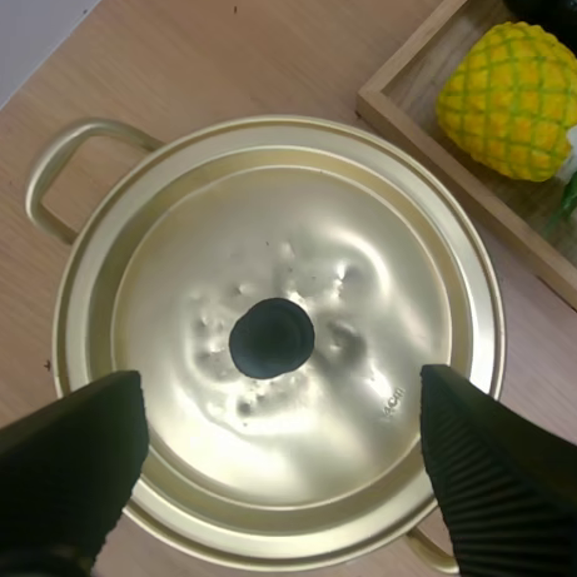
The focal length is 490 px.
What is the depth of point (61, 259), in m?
0.26
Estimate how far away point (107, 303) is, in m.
0.19
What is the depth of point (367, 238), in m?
0.19
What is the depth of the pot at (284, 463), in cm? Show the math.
Physical span: about 17.0 cm
Edges: (53, 340), (504, 346)
Apparent span = sqrt((504 - 53)^2 + (346 - 340)^2) = 451 px
Distance = focal length * physical span / apparent span = 490 * 17.0 / 451 = 18.5 cm
